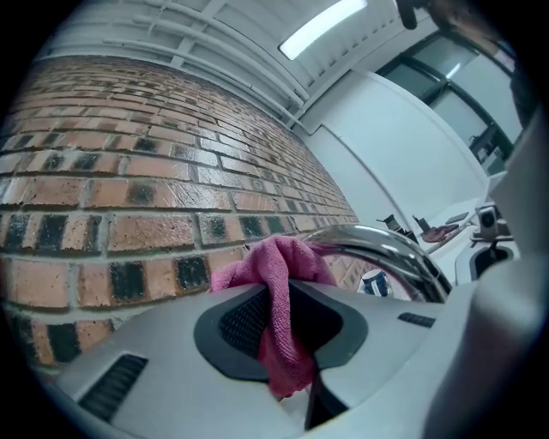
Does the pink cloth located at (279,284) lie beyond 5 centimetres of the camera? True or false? True.
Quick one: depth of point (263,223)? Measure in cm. 27.8 centimetres.
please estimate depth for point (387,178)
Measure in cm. 102.3 centimetres.
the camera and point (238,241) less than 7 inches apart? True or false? False.
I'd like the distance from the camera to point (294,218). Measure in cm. 37.5 centimetres.
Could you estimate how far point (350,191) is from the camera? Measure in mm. 1278 millimetres.
